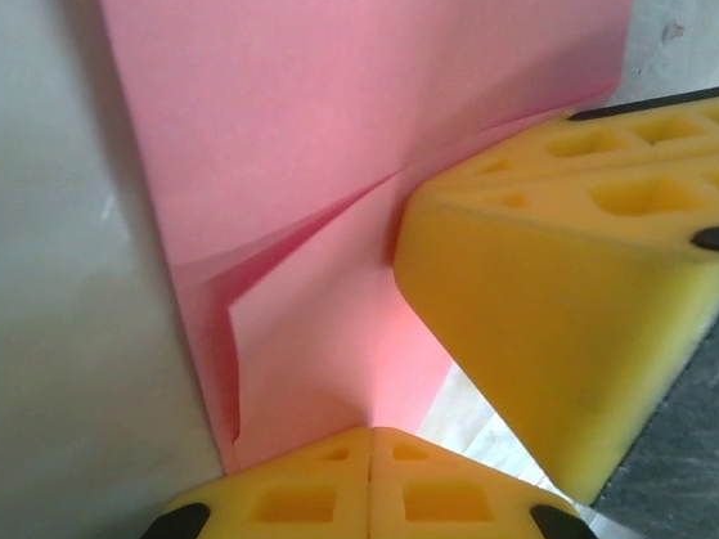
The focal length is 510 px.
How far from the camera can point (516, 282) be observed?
2.28 inches

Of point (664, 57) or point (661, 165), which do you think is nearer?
point (661, 165)

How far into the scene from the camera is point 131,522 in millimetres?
64

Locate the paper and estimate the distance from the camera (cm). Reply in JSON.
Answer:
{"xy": [350, 108], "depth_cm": 6.2}

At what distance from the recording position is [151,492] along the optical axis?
2.54 inches

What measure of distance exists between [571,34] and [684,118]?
0.099 feet

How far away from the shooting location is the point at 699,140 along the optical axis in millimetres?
61

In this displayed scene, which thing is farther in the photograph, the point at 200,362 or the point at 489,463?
the point at 489,463

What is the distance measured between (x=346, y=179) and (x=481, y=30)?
0.101ft

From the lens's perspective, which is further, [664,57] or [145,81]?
[664,57]

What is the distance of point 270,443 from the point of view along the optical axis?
0.076 m

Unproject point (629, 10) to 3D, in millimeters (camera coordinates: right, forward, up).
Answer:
(55, 101, 53)

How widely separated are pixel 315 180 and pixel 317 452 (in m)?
0.043

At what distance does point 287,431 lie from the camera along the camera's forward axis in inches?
3.06

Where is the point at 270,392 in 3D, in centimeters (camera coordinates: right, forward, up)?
(-1.3, 7.2, -1.7)

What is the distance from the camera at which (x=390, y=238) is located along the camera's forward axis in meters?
0.077

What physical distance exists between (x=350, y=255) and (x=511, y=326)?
2.4 centimetres

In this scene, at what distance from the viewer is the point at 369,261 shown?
7.6 centimetres
